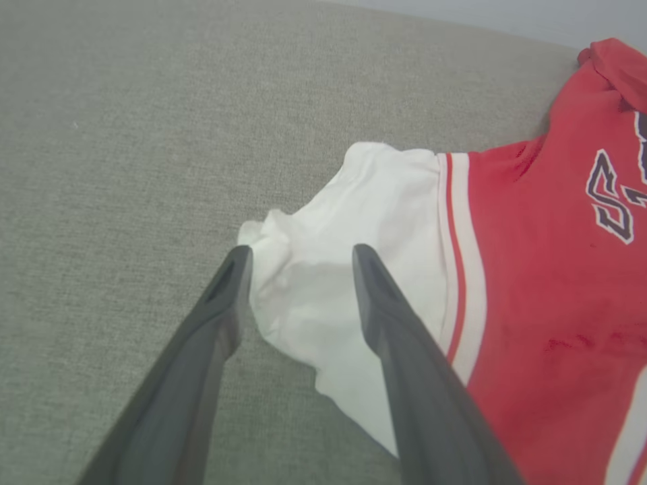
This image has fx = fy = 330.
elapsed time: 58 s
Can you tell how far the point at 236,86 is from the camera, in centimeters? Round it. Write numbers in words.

twenty-three centimetres

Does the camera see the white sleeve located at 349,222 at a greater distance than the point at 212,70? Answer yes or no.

no

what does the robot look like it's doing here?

It looks like it's handling a piece of clothing laid on a flat surface, maybe to fold it.

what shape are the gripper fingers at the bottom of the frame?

They're long and narrow, tapering toward the tips.

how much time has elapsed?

58 s have elapsed.

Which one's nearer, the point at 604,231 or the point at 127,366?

the point at 127,366

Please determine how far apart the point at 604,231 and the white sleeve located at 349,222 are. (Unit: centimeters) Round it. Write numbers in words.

fourteen centimetres

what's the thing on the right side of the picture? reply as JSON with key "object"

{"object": "red and white garment"}

